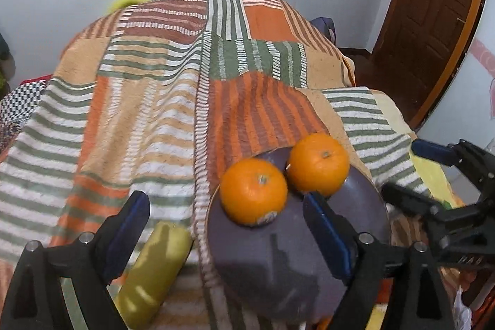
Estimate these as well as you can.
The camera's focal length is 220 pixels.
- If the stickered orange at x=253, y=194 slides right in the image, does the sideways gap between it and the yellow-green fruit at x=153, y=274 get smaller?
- No.
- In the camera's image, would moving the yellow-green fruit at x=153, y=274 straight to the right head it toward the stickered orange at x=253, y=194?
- Yes.
